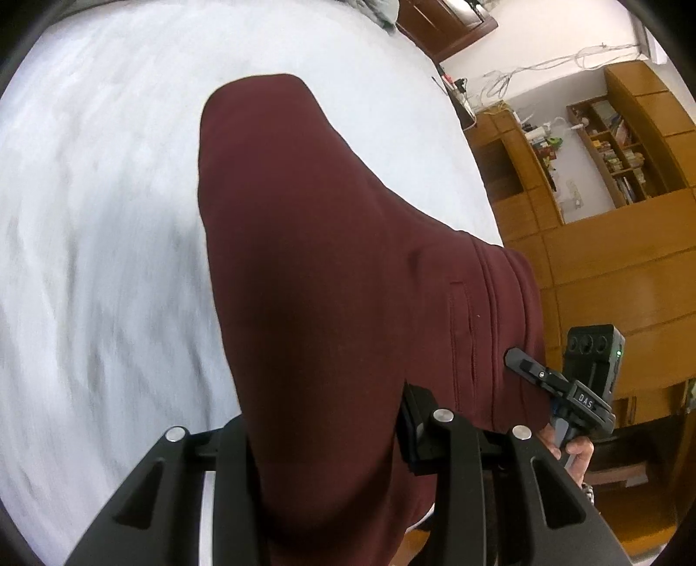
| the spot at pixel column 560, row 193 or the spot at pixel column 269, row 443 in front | the spot at pixel column 269, row 443 |
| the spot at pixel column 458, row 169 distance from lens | 71 centimetres |
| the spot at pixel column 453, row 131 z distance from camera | 85 centimetres |
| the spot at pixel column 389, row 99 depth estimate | 52 centimetres |
